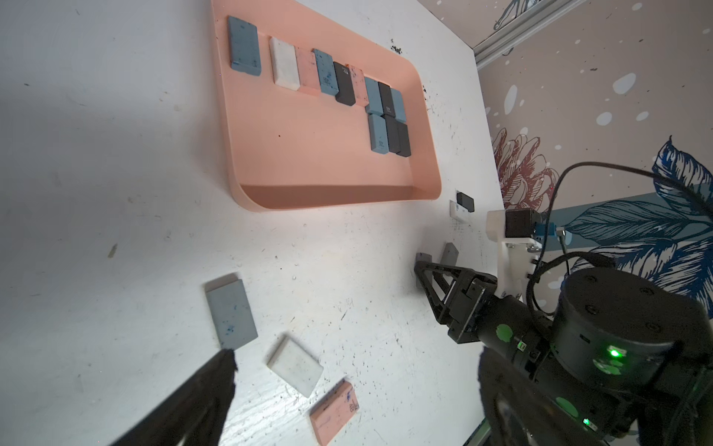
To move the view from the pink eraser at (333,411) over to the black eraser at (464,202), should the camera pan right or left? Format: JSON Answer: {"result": "right"}
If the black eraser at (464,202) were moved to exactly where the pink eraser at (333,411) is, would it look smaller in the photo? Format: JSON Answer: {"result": "no"}
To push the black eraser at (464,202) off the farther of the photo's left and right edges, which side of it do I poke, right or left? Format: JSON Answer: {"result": "right"}
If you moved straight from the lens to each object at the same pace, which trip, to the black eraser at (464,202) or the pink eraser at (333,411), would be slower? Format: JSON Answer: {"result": "the black eraser"}
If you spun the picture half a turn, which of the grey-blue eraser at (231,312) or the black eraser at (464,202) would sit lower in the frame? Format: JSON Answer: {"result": "the black eraser"}
